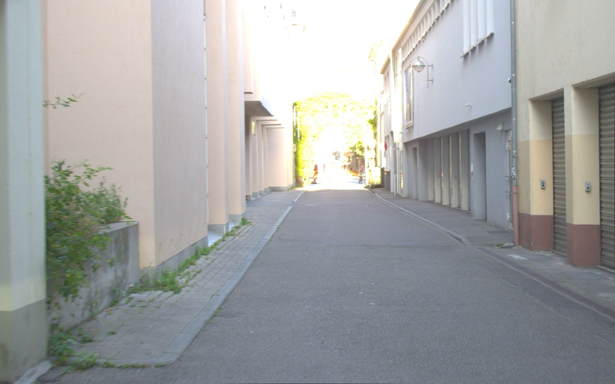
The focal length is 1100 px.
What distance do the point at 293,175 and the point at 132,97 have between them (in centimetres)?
5242

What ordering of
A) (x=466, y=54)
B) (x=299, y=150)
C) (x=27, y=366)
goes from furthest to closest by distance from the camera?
(x=299, y=150), (x=466, y=54), (x=27, y=366)

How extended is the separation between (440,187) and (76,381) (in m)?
39.4

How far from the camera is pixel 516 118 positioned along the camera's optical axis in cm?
2434

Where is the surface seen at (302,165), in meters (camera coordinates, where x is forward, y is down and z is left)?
(75.22, -1.51, 0.23)

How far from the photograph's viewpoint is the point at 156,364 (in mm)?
8312

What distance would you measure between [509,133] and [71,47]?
46.8ft

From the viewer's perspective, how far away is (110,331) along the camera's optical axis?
31.5ft

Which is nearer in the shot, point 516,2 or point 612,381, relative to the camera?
point 612,381

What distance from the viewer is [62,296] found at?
909 centimetres

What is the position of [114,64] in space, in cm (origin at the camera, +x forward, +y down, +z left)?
(1310, -147, 228)

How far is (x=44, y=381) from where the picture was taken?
300 inches

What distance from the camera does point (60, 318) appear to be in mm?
8977

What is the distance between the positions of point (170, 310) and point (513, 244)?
11972 mm

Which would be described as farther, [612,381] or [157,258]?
[157,258]

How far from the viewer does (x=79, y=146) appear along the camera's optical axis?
1317 cm

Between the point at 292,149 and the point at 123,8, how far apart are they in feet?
172

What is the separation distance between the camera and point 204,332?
33.0 feet

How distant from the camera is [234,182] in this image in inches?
902

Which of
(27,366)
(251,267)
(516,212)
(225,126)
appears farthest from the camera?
(516,212)

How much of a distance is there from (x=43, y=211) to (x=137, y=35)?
5431mm

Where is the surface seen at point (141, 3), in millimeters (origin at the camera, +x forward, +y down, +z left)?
(13087, -2193, 1957)
